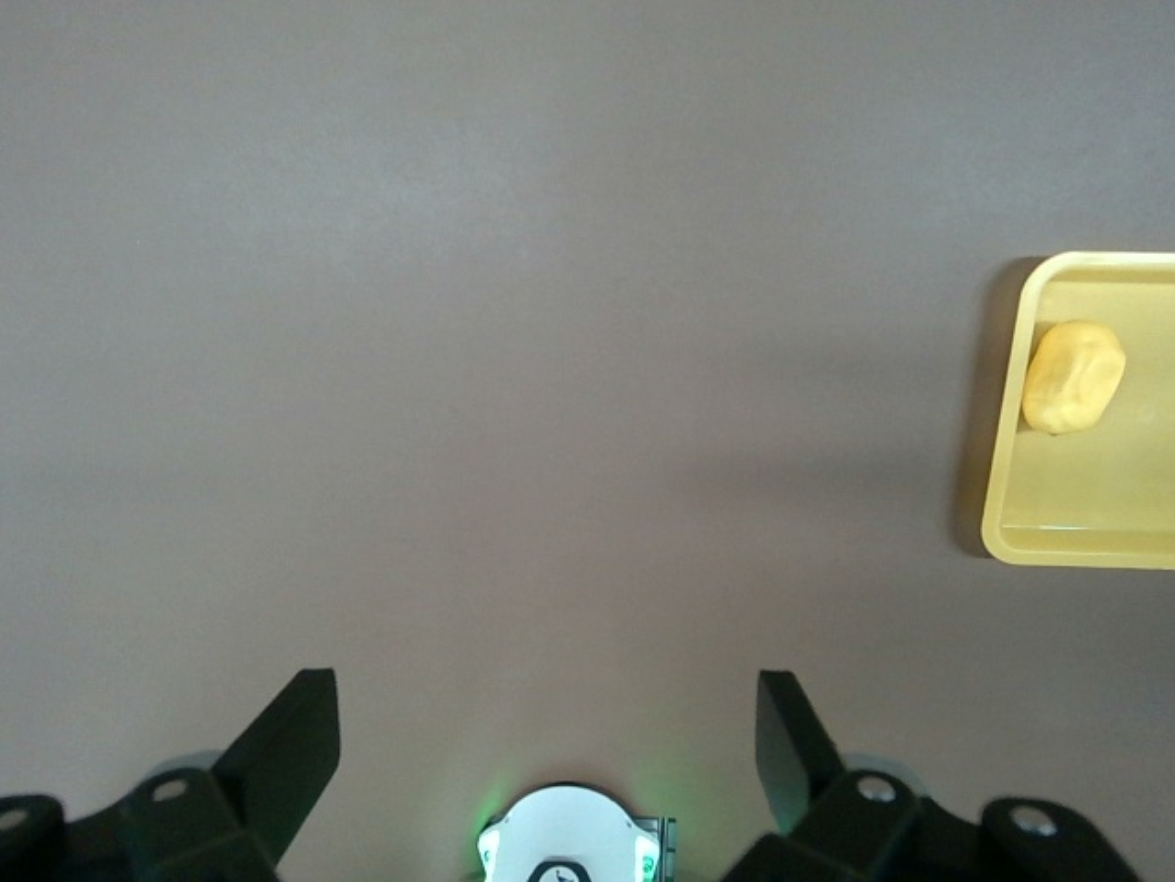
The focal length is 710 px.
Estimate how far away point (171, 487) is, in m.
0.641
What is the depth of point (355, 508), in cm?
63.4
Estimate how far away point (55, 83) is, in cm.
56.0
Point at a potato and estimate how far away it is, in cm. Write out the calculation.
Position in the image: (1078, 362)
Edges: (1049, 433), (1097, 321)
Apparent size = sqrt((1097 - 1049)**2 + (433 - 321)**2) = 122 px
Actual size ~ 9.0 cm
Depth = focal length * actual size / apparent size = 710 * 9.0 / 122 = 52.4 cm
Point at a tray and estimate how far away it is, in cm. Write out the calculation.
Position in the image: (1084, 497)
Edges: (1078, 252), (1078, 565)
Apparent size = 565 - 252 = 313 px
Actual size ~ 25.5 cm
Depth = focal length * actual size / apparent size = 710 * 25.5 / 313 = 57.8 cm
